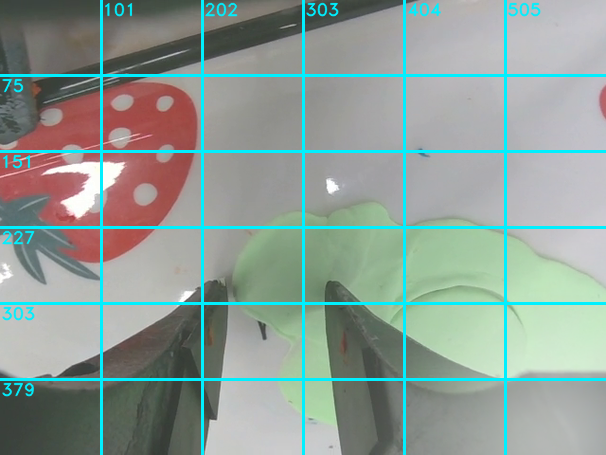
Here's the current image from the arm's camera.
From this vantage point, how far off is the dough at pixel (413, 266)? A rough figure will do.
16 cm.

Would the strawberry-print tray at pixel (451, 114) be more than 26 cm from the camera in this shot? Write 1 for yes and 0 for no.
0

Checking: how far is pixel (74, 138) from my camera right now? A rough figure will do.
13 cm.

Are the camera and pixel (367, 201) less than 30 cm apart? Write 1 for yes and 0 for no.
1

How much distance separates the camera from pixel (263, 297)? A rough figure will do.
16 cm.

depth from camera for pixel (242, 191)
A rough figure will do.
14 cm.

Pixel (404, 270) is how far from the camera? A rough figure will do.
16 cm.

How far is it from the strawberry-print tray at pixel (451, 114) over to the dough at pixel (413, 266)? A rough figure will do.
6 cm.

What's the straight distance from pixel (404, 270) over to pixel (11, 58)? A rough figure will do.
14 cm.

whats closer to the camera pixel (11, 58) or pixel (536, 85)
Pixel (11, 58).

